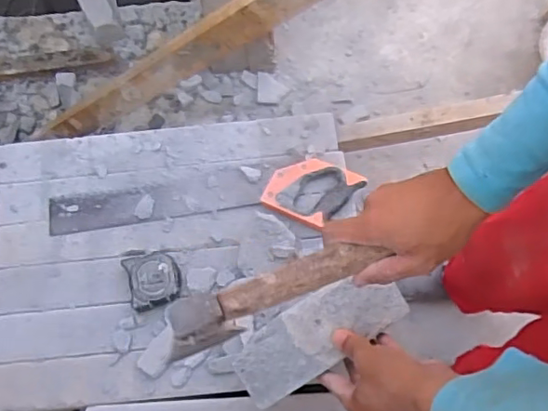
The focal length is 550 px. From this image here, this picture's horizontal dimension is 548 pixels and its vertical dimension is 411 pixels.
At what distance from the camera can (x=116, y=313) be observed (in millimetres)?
852

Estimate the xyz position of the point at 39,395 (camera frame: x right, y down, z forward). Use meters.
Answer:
(-0.342, 0.277, 0.806)

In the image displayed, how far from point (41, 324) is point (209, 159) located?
37.0 centimetres

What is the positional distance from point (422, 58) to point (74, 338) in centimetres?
106.6

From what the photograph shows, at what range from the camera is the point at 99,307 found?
0.858 metres

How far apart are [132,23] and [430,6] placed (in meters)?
0.788

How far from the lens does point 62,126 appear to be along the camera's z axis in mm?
1141

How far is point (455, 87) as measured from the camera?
1408 millimetres

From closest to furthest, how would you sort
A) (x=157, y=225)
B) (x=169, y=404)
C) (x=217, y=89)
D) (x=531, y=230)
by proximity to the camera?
(x=531, y=230) → (x=169, y=404) → (x=157, y=225) → (x=217, y=89)

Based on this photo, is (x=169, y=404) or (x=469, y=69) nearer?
(x=169, y=404)

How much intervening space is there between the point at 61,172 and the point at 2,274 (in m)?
0.188

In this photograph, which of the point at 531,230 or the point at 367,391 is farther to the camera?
the point at 531,230

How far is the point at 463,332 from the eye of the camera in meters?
1.280

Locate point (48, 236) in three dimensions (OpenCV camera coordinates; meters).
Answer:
(-0.362, 0.050, 0.888)

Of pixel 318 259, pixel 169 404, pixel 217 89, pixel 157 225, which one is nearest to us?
pixel 318 259

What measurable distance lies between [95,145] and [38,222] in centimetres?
15.8

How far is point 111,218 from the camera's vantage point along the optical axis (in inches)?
35.21

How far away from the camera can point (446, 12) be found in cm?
146.5

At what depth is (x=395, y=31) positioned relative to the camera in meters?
1.442

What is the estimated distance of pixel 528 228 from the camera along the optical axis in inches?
25.90

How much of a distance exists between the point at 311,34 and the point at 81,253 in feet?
2.813

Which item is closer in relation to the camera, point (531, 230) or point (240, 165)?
point (531, 230)

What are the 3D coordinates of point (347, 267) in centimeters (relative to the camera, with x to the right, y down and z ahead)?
(6.3, 5.3, 47.3)
